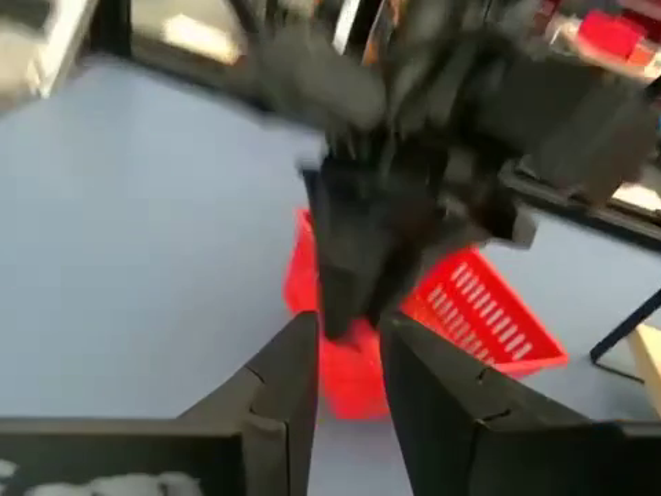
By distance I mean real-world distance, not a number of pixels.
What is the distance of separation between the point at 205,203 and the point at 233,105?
0.625 ft

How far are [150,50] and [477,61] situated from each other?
1.490ft

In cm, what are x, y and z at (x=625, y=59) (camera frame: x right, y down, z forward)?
(127.0, -81.0, 197.7)

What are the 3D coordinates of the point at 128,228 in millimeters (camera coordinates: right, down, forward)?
(-144, -14, 309)

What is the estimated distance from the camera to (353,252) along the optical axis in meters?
0.189

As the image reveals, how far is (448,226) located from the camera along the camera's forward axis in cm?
19.7

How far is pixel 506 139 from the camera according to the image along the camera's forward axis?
16.7 centimetres

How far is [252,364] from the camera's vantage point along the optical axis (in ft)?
0.242

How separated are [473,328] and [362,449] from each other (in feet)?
0.335

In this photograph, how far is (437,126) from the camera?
17.3 cm

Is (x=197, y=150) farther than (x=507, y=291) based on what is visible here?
Yes

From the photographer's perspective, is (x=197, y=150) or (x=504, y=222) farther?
(x=197, y=150)

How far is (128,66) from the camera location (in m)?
0.496

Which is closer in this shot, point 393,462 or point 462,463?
point 462,463

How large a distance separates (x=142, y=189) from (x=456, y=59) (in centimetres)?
26.2

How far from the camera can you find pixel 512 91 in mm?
165

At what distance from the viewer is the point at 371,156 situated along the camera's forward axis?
0.175 meters

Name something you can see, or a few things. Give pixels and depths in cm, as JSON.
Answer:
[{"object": "basket", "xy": [468, 325], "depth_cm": 28.8}]
